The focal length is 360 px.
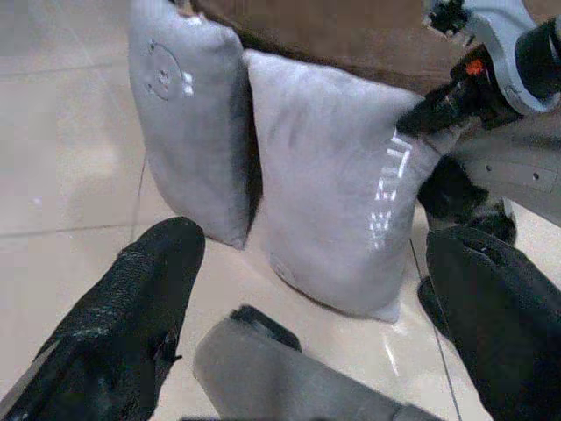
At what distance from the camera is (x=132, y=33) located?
48.0cm

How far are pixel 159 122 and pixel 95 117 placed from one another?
0.44 metres

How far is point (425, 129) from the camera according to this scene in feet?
1.11

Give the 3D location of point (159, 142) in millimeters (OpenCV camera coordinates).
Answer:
(-191, -105, 544)

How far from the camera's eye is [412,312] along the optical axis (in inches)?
23.59

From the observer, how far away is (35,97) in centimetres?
89.4

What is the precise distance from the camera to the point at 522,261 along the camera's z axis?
7.5 centimetres

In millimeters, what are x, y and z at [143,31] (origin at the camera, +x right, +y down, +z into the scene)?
(-184, -235, 460)

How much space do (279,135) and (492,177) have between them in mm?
242

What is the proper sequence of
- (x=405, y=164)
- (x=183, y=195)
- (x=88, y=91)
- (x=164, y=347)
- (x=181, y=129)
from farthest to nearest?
1. (x=88, y=91)
2. (x=183, y=195)
3. (x=181, y=129)
4. (x=405, y=164)
5. (x=164, y=347)

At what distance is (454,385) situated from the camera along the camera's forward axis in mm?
549

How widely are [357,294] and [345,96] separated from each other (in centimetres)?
29.8

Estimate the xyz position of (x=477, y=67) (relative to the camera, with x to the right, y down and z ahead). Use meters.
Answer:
(0.146, -0.109, 0.270)

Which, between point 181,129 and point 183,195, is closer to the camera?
point 181,129

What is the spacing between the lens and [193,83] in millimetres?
459

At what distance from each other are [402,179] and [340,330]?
305mm

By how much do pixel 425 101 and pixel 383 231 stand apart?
0.550 feet

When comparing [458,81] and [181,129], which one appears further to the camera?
[181,129]

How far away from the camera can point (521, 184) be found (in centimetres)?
34.6

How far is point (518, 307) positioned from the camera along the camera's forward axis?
6.7cm

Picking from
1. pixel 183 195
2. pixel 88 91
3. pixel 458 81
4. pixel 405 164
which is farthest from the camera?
pixel 88 91

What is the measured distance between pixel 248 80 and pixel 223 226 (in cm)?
27.5
